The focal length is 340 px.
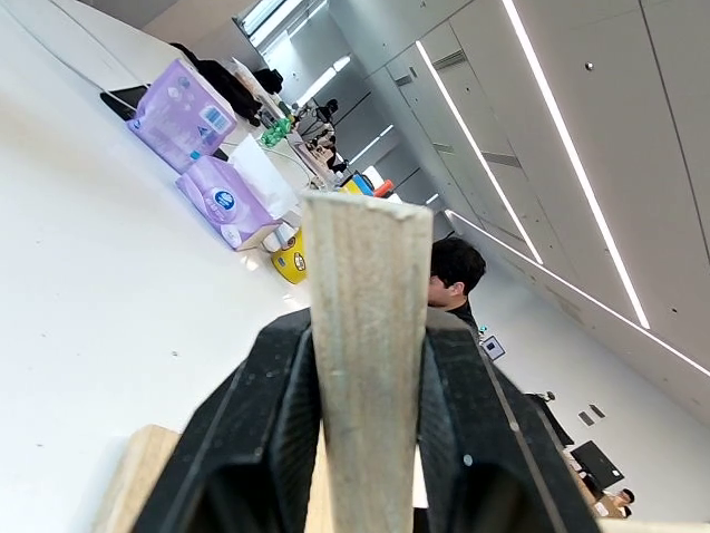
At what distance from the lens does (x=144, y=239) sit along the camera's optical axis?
33.1 centimetres

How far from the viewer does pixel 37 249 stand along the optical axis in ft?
0.744

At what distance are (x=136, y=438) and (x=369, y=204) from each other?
197 millimetres

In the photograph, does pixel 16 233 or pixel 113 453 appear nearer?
pixel 113 453

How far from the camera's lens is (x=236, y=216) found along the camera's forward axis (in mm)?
476

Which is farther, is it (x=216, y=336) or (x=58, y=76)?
(x=58, y=76)

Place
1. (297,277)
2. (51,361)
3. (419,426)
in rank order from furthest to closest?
(297,277) > (51,361) > (419,426)

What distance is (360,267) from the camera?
66mm

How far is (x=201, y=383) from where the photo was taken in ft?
0.860

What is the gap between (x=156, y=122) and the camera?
472 millimetres

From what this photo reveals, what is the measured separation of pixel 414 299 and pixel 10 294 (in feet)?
0.786

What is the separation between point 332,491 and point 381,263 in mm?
59

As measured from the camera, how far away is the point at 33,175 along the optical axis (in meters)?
0.270

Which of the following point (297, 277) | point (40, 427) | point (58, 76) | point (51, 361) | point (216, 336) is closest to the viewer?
point (40, 427)

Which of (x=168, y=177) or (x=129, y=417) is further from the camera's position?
(x=168, y=177)

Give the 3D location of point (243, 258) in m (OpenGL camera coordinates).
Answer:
(-0.161, 0.011, -0.495)

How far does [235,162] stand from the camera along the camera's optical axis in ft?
1.678

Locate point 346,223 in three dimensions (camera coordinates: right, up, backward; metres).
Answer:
(-0.002, 0.008, -0.065)

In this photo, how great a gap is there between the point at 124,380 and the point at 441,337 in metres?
0.222

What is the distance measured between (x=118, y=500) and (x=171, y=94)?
467mm

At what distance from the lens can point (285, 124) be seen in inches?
52.90

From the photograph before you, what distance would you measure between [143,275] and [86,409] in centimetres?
13.8

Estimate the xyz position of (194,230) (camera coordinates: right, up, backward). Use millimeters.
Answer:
(-199, 44, -429)
